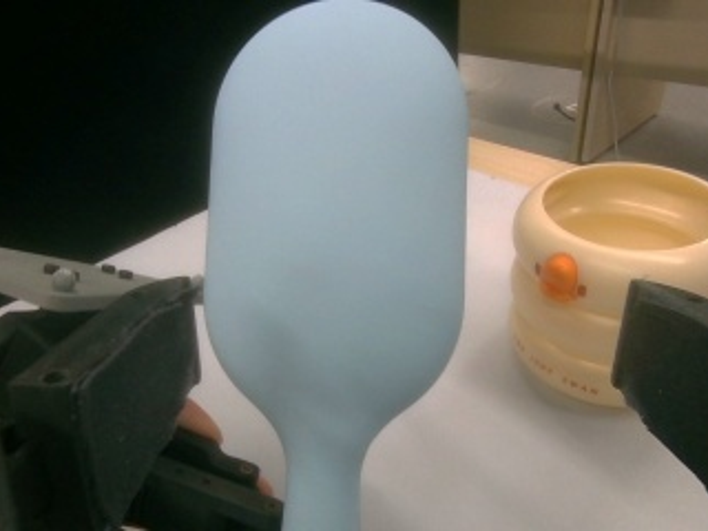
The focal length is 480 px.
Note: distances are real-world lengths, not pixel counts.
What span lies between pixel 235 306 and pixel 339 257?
0.029 metres

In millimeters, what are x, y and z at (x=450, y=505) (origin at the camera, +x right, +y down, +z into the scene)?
(46, 114, 226)

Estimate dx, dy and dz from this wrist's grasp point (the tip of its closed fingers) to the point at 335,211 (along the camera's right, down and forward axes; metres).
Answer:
(-0.015, -0.019, 0.000)

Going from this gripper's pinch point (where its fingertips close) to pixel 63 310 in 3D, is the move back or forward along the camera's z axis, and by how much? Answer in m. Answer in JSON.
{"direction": "forward", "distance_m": 0.021}

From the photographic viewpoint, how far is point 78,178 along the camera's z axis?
2.058 feet

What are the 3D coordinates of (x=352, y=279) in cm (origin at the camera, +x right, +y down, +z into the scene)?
(0.0, 0.3, 11.2)

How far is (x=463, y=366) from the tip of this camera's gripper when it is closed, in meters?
0.194

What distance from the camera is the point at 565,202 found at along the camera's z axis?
0.860ft

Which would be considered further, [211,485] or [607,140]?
[607,140]

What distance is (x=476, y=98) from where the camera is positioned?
8.073ft

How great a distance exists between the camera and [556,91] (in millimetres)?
2358

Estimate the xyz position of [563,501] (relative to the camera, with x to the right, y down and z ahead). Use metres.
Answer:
(0.096, 0.109, 0.219)

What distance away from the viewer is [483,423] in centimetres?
25.7

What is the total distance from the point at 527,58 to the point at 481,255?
163.1 cm

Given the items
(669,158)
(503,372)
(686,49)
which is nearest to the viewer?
(503,372)

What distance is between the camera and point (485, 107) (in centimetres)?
236.9

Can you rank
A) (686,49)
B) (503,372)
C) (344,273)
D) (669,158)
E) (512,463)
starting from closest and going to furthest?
1. (344,273)
2. (512,463)
3. (503,372)
4. (686,49)
5. (669,158)

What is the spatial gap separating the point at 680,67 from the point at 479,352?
5.082 ft

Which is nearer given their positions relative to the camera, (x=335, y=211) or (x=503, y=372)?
(x=335, y=211)

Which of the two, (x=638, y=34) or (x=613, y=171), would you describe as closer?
(x=613, y=171)

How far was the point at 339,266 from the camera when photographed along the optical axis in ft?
0.368

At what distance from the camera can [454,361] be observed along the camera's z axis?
0.293 m

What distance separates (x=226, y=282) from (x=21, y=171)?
0.601 meters

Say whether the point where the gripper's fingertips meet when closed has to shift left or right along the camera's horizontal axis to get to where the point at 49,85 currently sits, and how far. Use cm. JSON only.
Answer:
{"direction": "left", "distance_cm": 36.7}

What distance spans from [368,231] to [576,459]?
0.191m

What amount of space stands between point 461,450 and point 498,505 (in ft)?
0.105

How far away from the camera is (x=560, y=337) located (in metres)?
0.236
